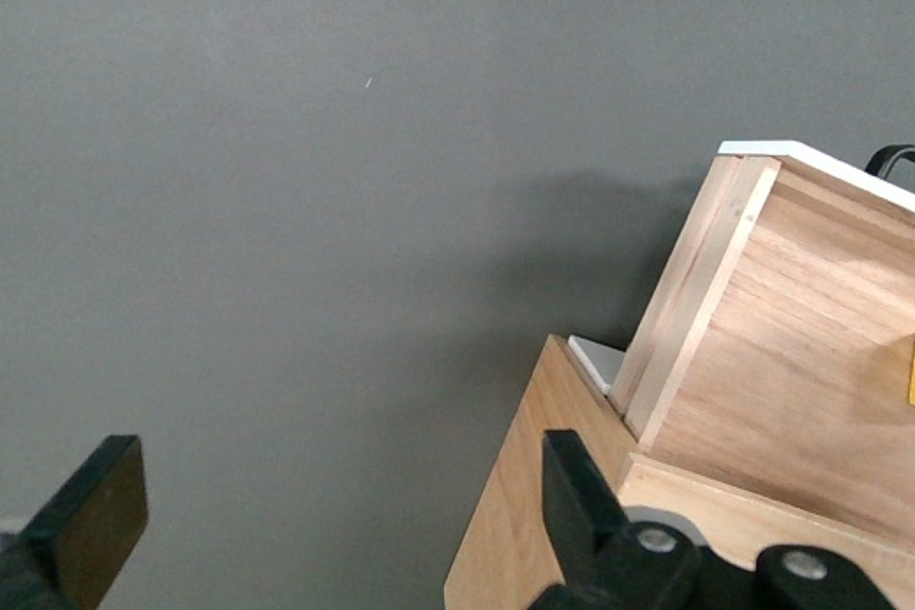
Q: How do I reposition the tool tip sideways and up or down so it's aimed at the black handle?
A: 30.4 centimetres right / 7.7 centimetres up.
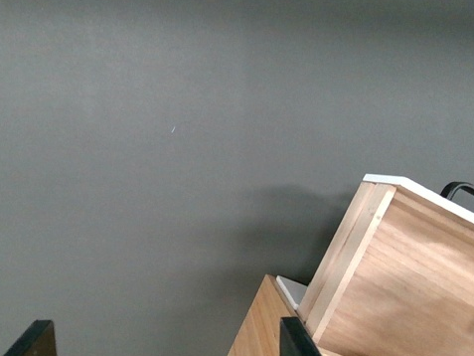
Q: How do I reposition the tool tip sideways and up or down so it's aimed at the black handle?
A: 29.5 centimetres right / 5.0 centimetres up.
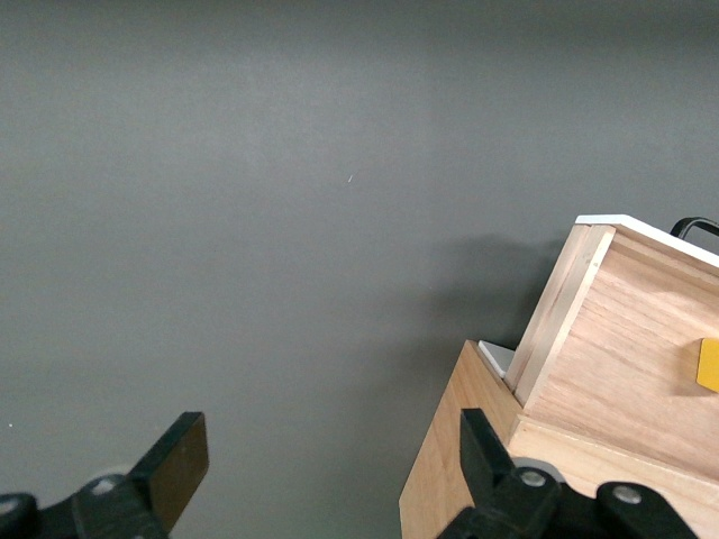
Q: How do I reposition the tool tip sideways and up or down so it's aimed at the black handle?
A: 30.3 centimetres right / 8.3 centimetres up.
